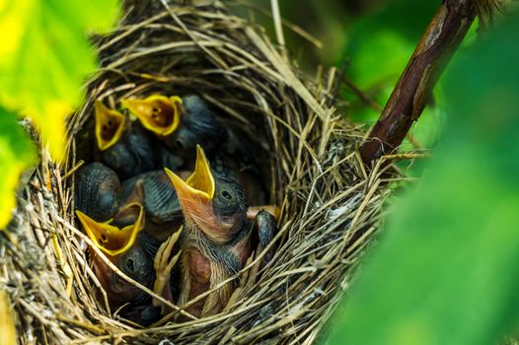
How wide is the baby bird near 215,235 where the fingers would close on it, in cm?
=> Close to 2.9 cm.
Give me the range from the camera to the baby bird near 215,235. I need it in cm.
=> About 34.8 cm.
